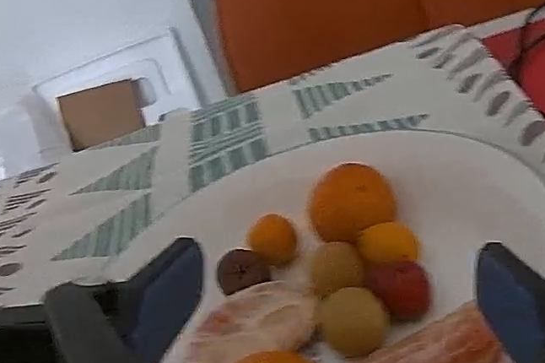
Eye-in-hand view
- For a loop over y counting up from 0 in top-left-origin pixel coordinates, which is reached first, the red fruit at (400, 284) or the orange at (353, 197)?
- the orange
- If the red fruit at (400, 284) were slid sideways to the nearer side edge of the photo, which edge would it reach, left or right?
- right
